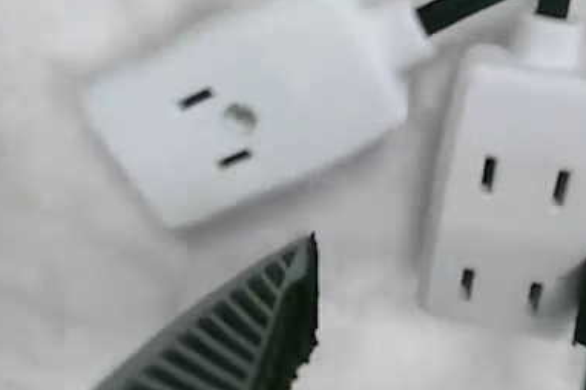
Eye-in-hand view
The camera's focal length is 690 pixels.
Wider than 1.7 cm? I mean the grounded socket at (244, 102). Yep.
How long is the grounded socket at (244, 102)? It's about 5.9 cm long.
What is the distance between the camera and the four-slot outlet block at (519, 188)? Its depth is about 12.3 cm.
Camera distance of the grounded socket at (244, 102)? 11.9 cm from the camera.
